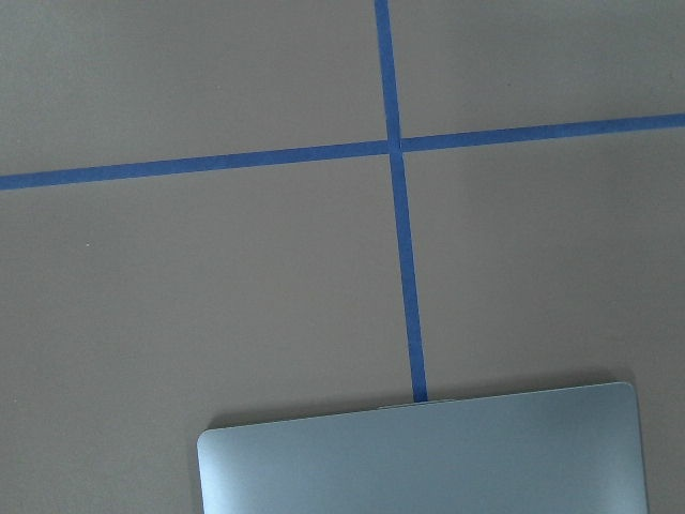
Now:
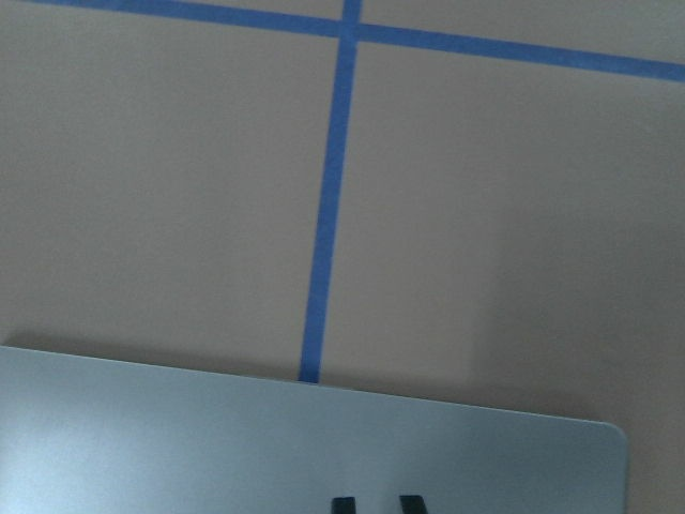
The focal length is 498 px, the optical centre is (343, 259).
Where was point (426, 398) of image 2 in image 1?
[502, 393]
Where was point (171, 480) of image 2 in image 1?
[348, 485]
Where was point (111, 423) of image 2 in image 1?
[299, 458]
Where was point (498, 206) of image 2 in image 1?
[524, 251]
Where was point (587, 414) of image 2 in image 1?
[608, 379]
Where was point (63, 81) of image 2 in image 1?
[197, 228]
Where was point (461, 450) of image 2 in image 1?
[532, 422]
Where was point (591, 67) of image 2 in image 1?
[571, 137]
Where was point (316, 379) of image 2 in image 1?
[426, 398]
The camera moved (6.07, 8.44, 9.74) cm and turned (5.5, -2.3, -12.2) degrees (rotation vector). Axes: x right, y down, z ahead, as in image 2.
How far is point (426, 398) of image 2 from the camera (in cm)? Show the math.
In image 1: (502, 393)
Lens distortion: small
Without the rotation = (502, 393) rotated by (-5.5, 2.3, 12.2) degrees = (491, 482)
Disparity in y = 482 - 398 = 84 px
Pixels from centre = 482 - 259 = 223 px
Depth = (focal length × move down - pixels from centre × move ahead) / disparity = (498 × 8.44 - 223 × 9.74) / 84 = (4203.12 - 2172.02) / 84 = 2031.1 / 84 = 24.2 cm
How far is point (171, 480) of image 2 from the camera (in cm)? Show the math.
In image 1: (348, 485)
Lens distortion: small
Without the rotation = (348, 485) rotated by (-5.5, 2.3, 12.2) degrees = (313, 543)
Disparity in x = 313 - 171 = 142 px
Pixels from centre = 313 - 343 = -30 px
Depth = (focal length × move right - pixels from centre × move ahead) / disparity = (498 × 6.07 - (-30) × 9.74) / 142 = (3022.86 - (-292.2)) / 142 = 3315.06 / 142 = 23.3 cm
